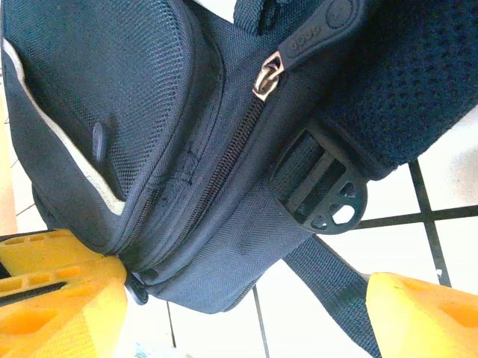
Operator: Let me know the depth of the backpack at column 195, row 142. Answer in inches.
Robot: 4.7 in
Operator: What planar nudge makes the fingers point straight at the backpack in inches?
Robot: Left 0.8 in, up 1.3 in
